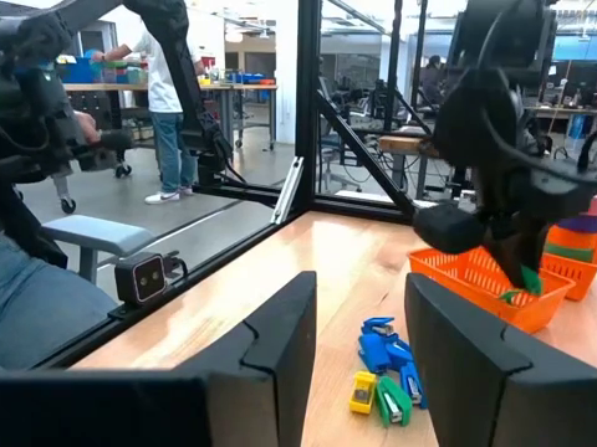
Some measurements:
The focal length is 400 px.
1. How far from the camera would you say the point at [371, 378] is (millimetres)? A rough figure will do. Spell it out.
three hundred forty-one millimetres
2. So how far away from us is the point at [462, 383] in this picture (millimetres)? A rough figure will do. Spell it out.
seventy millimetres
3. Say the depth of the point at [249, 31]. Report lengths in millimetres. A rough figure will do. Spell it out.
four thousand two hundred eighty-four millimetres
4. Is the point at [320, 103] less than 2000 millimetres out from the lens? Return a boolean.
true
